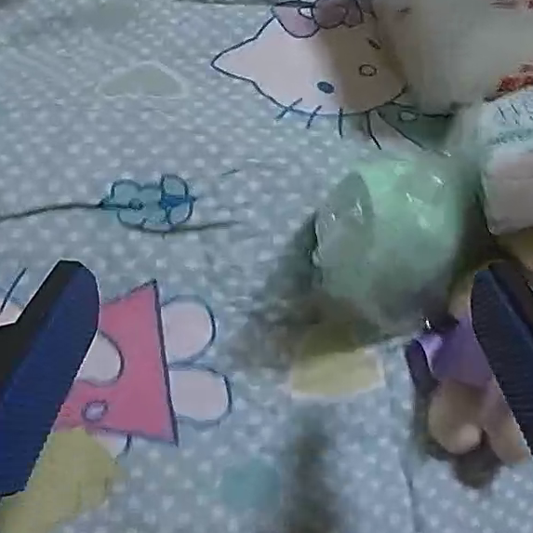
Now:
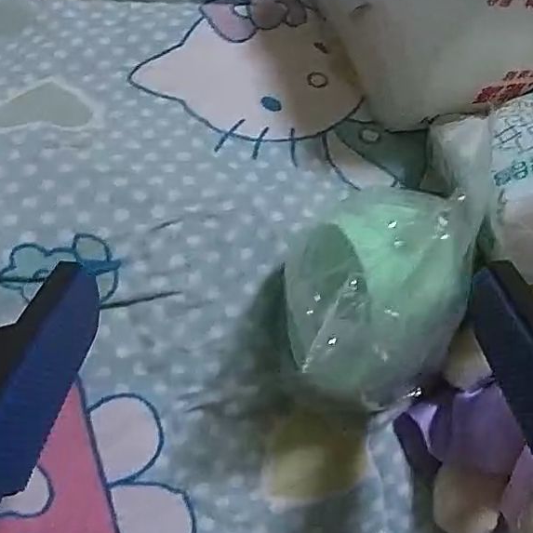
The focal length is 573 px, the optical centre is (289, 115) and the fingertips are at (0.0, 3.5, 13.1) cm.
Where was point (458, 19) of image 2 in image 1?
[472, 20]
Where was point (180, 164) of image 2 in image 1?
[248, 128]
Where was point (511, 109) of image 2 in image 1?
[518, 94]
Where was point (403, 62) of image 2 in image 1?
[432, 56]
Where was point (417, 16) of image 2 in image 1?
[441, 17]
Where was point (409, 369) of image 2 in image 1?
[414, 294]
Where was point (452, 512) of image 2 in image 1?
[442, 421]
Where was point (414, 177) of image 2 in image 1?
[437, 148]
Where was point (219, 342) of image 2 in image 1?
[266, 264]
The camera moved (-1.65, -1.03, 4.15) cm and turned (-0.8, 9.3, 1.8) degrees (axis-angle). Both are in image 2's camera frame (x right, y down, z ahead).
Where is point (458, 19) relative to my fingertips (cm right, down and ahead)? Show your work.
In image 1: (472, 20)
Lens distortion: small
With the camera's turn undone = (472, 20) rotated by (0.8, -9.3, -1.8) degrees = (371, 11)
Disparity in x = 371 - 458 = -87 px
Pixels from centre = 371 - 289 = 82 px
Depth = (focal length * move right - pixels from centre * move ahead) / disparity = (573 * (-1.65) - 82 * 4.15) / (-87) = (-945.45 - 340.3) / (-87) = -1285.75 / (-87) = 14.8 cm
Right of the camera: about 4.5 cm
Down from the camera: about -2.6 cm
From the fingertips = (right, down, depth) - fingertips = (4.5, -2.6, 14.8) - (0.0, 3.5, 13.1) = (4.5, -6.1, 1.7) cm
Between the fingers? no
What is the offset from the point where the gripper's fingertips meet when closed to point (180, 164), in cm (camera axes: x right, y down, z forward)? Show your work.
In image 1: (248, 128)
Lens distortion: small
With the camera's turn undone = (248, 128) rotated by (0.8, -9.3, -1.8) degrees = (153, 123)
Disparity in y = 123 - 164 = -41 px
Pixels from centre = 123 - 115 = 8 px
Depth = (focal length * move down - pixels from centre * move ahead) / disparity = (573 * (-1.03) - 8 * 4.15) / (-41) = (-590.19 - 33.2) / (-41) = -623.39 / (-41) = 15.2 cm
Right of the camera = (x - centre x) * depth / focal length = (180 - 289) * 15.2 / 573 = -2.9 cm
Down from the camera = (y - centre y) * depth / focal length = (164 - 115) * 15.2 / 573 = 1.3 cm
From the fingertips = (right, down, depth) - fingertips = (-2.9, 1.3, 15.2) - (0.0, 3.5, 13.1) = (-2.9, -2.2, 2.1) cm
Between the fingers? no
